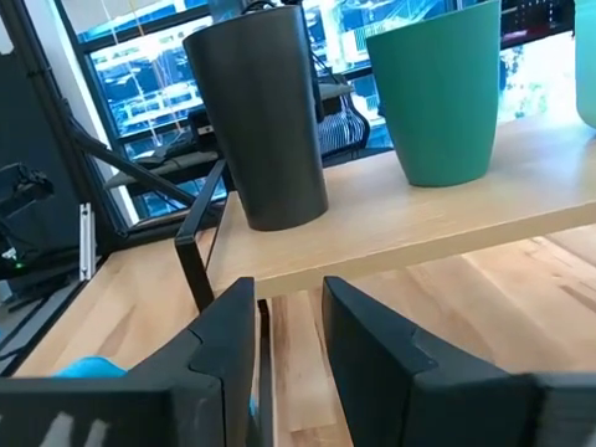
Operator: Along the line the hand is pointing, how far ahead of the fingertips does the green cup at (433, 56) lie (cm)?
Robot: I'd say 15.0 cm.
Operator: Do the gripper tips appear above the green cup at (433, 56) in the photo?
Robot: No.
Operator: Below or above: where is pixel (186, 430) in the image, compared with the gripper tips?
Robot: Pixel (186, 430) appears below the gripper tips in the image.
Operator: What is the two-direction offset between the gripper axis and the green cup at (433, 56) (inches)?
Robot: Shift 3.5 in to the right and 2.6 in up.
